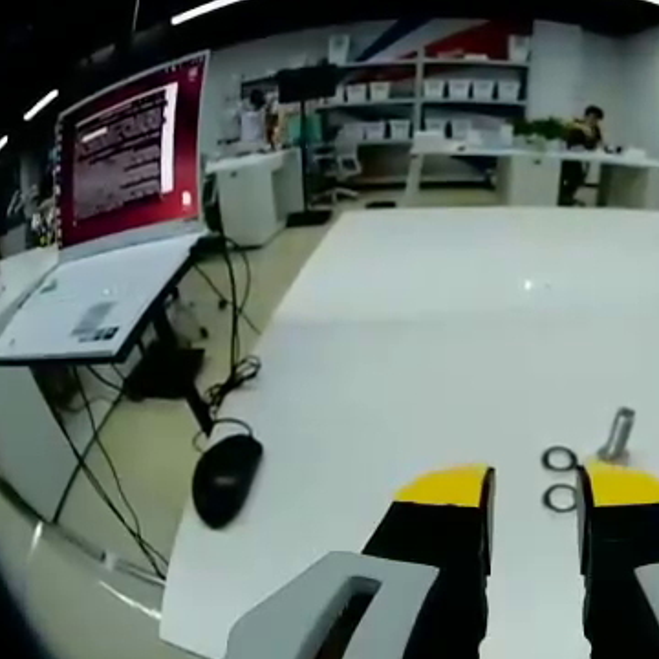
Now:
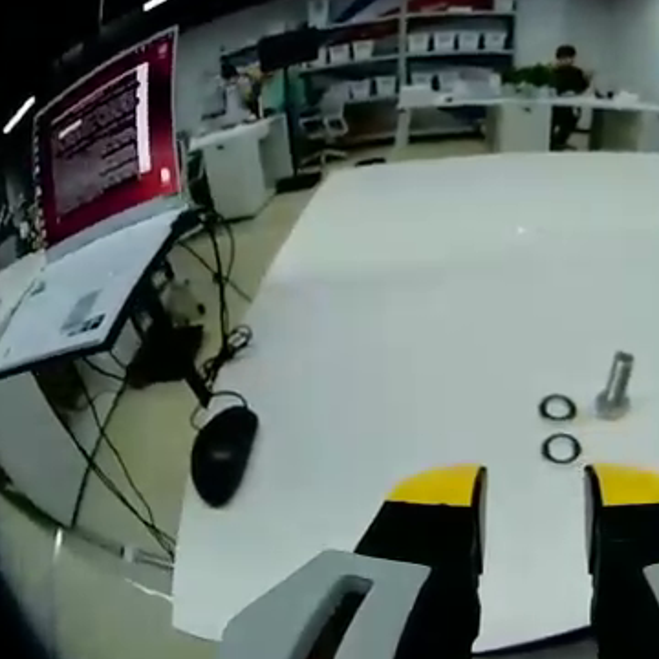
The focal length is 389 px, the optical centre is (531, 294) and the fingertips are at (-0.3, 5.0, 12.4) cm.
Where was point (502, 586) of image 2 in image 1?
[501, 627]
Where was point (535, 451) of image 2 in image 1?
[536, 499]
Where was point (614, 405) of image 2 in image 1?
[614, 458]
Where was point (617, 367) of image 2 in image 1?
[619, 422]
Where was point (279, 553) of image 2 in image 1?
[276, 577]
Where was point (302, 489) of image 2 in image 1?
[304, 519]
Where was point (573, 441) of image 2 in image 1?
[574, 492]
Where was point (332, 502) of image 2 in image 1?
[332, 533]
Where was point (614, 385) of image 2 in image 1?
[615, 439]
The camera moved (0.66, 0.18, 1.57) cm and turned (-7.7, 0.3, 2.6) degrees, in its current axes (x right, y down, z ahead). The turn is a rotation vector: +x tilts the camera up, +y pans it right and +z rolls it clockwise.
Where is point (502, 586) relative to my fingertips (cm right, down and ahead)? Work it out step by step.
In image 1: (501, 627)
Lens distortion: too large to triangulate
Depth by eye ≈ 21.9 cm
Right of the camera ≈ -2.1 cm
Down from the camera ≈ 20.8 cm
From the fingertips = (right, down, depth) - fingertips = (-2.1, 20.8, 21.9) - (-0.3, 5.0, 12.4) = (-1.8, 15.8, 9.5) cm
Between the fingers? no
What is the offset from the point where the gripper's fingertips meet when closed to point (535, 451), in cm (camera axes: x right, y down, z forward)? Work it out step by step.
In image 1: (536, 499)
Lens distortion: too large to triangulate
Depth by eye ≈ 32.2 cm
Right of the camera ≈ 0.3 cm
Down from the camera ≈ 13.7 cm
From the fingertips = (right, down, depth) - fingertips = (0.3, 13.7, 32.2) - (-0.3, 5.0, 12.4) = (0.6, 8.7, 19.8) cm
Between the fingers? no
